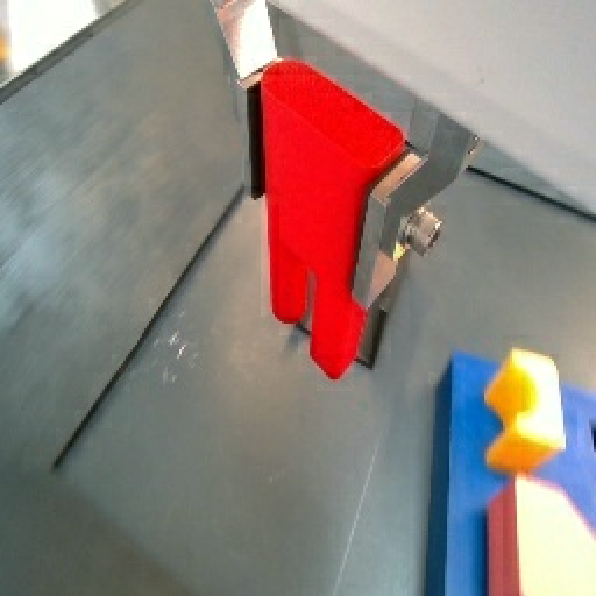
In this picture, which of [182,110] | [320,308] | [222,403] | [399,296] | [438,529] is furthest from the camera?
[182,110]

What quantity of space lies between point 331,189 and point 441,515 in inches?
9.18

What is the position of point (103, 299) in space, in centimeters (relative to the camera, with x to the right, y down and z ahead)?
(-18.6, -0.1, 36.1)

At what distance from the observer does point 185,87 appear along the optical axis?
17.69 inches

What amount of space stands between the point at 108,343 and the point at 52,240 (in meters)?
0.088

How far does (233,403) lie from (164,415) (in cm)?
6.7

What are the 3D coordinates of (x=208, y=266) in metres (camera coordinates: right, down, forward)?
(-0.098, -0.030, 0.434)

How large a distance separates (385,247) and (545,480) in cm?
24.8

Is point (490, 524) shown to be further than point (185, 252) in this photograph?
No

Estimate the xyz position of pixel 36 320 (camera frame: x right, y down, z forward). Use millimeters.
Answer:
(-229, 13, 324)

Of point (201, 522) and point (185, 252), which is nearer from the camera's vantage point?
point (201, 522)

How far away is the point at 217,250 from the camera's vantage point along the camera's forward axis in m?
0.446

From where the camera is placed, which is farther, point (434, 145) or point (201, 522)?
point (201, 522)

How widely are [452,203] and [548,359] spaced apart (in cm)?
18.5

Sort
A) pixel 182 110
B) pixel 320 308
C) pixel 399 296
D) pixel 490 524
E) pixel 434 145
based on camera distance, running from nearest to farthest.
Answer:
pixel 434 145 < pixel 320 308 < pixel 490 524 < pixel 399 296 < pixel 182 110

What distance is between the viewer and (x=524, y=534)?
20.5cm

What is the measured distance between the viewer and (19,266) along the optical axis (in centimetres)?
32.2

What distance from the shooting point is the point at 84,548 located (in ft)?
0.884

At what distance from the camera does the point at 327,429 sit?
34.0 centimetres

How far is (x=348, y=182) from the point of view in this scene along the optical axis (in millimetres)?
115

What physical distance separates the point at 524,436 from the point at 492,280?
8.54 inches

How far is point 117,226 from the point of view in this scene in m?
0.378

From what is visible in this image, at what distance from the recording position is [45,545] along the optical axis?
0.849 feet
